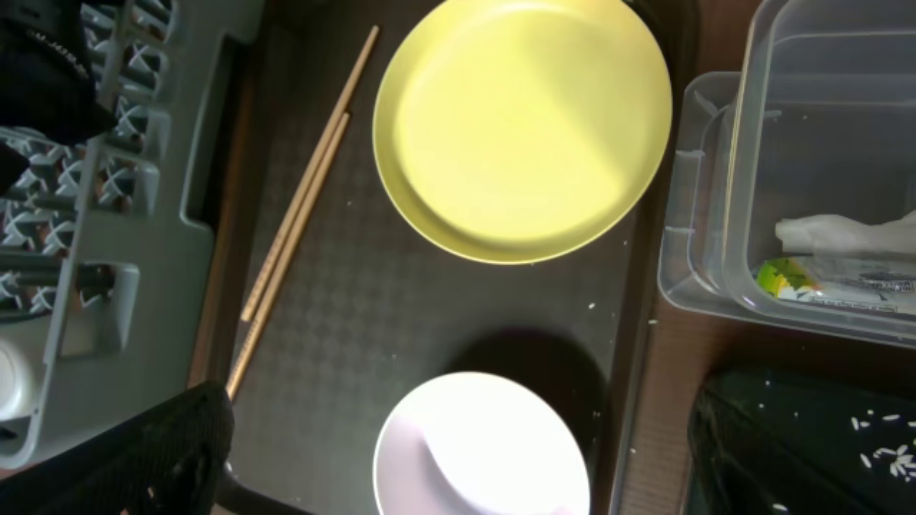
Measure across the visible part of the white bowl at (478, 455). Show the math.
Real size ≈ 11.3 cm
Edges: (377, 443), (576, 443)
Apparent size = 576 − 377 = 199 px
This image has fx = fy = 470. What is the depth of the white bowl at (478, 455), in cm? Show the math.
Distance = focal length × real size / apparent size = 470 × 11.3 / 199 = 26.7 cm
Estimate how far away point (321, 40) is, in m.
0.355
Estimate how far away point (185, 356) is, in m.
0.361
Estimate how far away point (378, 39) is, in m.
0.341
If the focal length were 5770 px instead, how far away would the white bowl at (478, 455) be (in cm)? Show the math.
Distance = focal length × real size / apparent size = 5770 × 11.3 / 199 = 327.6 cm
